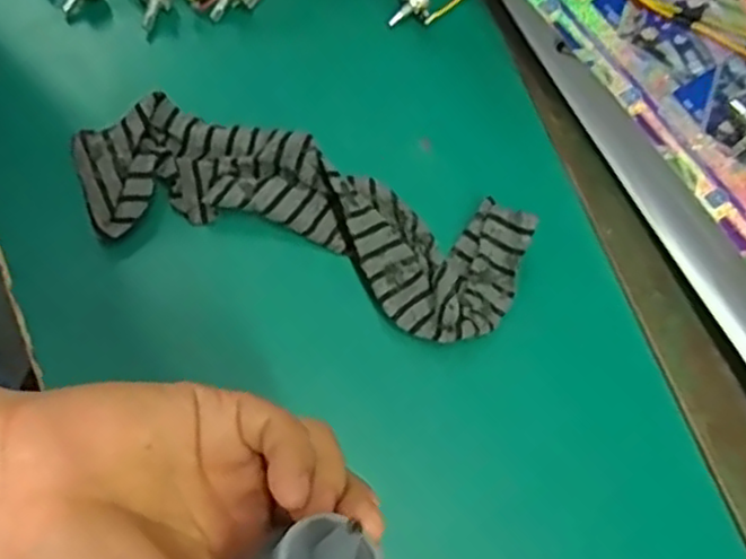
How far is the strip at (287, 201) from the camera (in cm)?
37.8
